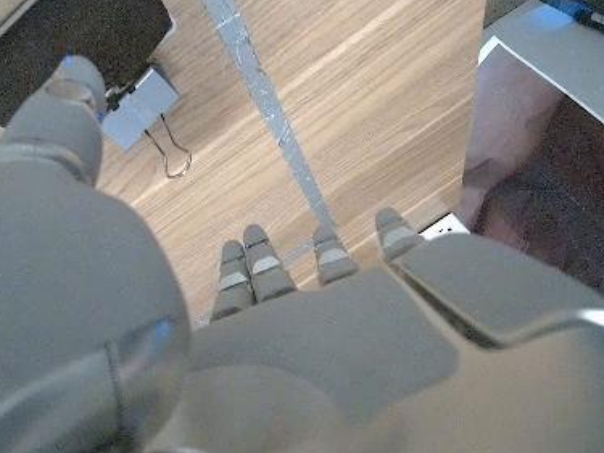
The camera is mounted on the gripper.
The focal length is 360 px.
<question>From this vantage point, how far off is the eraser near (66, 31)?</question>
<answer>Approximately 165 millimeters.</answer>
<question>How far would I have to move to get from the clamp near (140, 103) to the spot at (200, 44) in a straight line?</question>
<answer>The distance is about 60 millimeters.</answer>
<question>What depth would a depth sensor at the camera report for the clamp near (140, 103)?</question>
<answer>211 millimeters, roughly.</answer>
<question>Which is closer to where the photo was taken from, the spot at (134, 129) or the spot at (358, 47)?</question>
<answer>The spot at (134, 129) sits closer.</answer>
<question>Camera distance of the spot at (558, 39)?</question>
<answer>About 1699 millimeters.</answer>
<question>Tell which is farther away: the spot at (186, 195) or the spot at (200, 44).</question>
<answer>The spot at (186, 195) is the farther one.</answer>
<question>Please tell me the depth of the spot at (598, 252) as seen from the camera.</question>
<answer>657 millimeters or so.</answer>
